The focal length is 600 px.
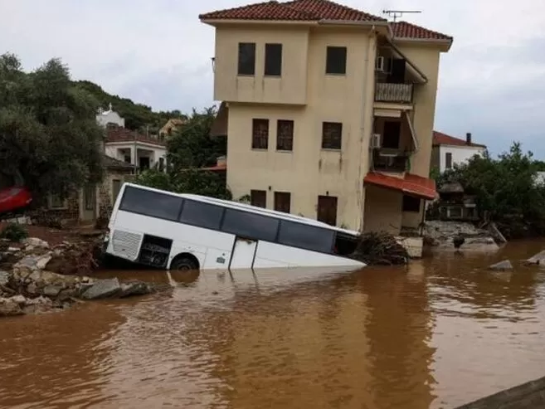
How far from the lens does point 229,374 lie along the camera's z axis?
8442mm

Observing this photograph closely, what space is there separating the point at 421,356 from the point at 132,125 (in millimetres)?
65335

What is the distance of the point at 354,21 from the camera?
2403 centimetres

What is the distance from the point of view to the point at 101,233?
72.2ft

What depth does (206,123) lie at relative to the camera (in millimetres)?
36057

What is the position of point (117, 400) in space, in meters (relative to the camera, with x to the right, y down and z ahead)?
(-1.89, 2.39, 7.40)

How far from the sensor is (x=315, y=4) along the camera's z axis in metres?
27.4

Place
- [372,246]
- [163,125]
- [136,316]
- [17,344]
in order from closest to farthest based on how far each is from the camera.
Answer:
[17,344]
[136,316]
[372,246]
[163,125]

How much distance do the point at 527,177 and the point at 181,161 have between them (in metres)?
20.1

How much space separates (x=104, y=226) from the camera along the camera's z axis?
83.9 feet

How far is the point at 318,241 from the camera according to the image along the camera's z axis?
62.5ft

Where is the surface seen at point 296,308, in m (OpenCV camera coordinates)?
(0.54, 2.32, 13.39)

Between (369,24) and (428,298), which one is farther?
(369,24)

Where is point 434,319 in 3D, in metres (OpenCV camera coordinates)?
(3.36, 2.40, 12.31)

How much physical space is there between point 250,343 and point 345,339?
1.67m

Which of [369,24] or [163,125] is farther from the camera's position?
[163,125]

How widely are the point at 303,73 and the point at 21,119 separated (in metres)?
11.4

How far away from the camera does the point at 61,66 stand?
2649cm

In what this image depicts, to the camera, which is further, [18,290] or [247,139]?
[247,139]

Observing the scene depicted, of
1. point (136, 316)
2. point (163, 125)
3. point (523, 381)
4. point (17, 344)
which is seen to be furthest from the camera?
point (163, 125)

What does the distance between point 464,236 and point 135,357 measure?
2443 centimetres

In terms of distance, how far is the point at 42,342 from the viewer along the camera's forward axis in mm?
10088

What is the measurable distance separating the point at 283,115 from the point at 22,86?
11081 mm
